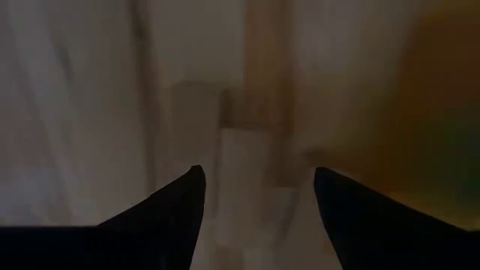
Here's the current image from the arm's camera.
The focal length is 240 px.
**Question:** Do you know how wide the pale wooden block located at column 245, row 145 is, in cm?
**Answer:** I'd estimate 2.7 cm.

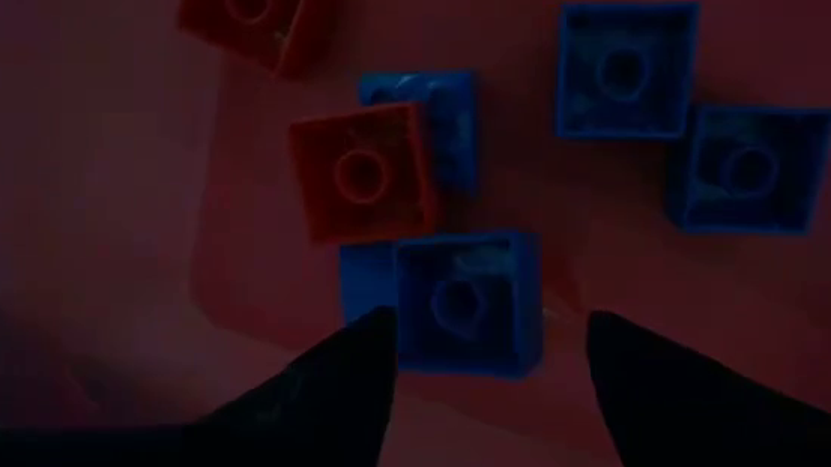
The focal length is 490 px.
**Question:** Do you know how wide the small blue brick located at column 628, row 42 is, in cm?
**Answer:** I'd estimate 3.1 cm.

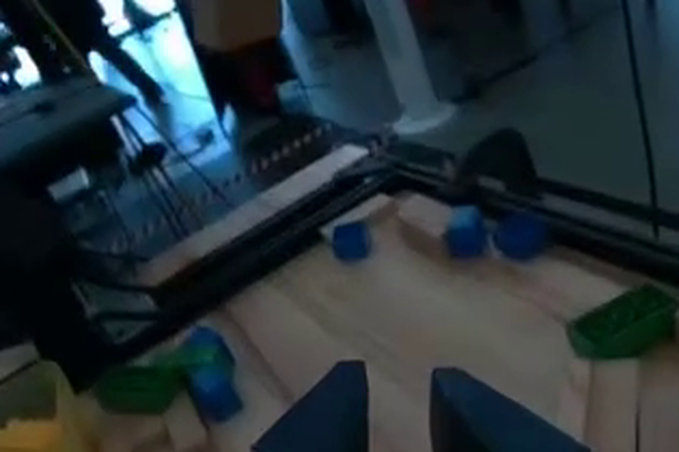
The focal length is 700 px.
**Question:** Do you know how wide the green brick located at column 630, row 323 is, in cm?
**Answer:** I'd estimate 3.8 cm.

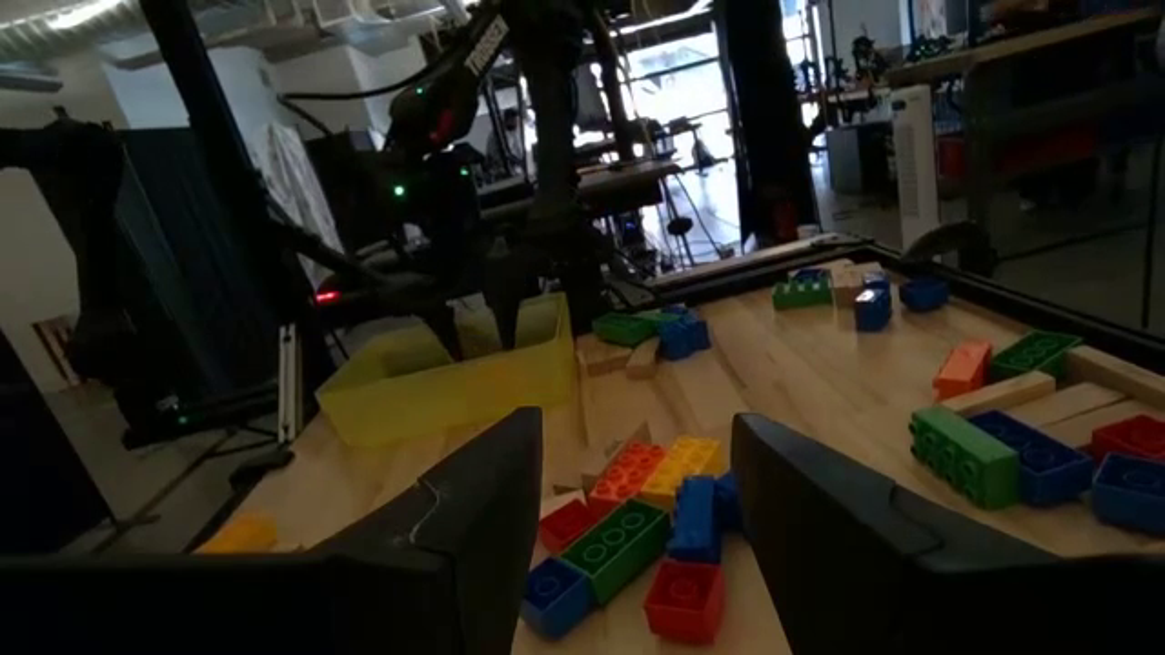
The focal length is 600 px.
**Question:** Do you know how wide the green plate brick located at column 616, row 548 is, in cm?
**Answer:** I'd estimate 3.8 cm.

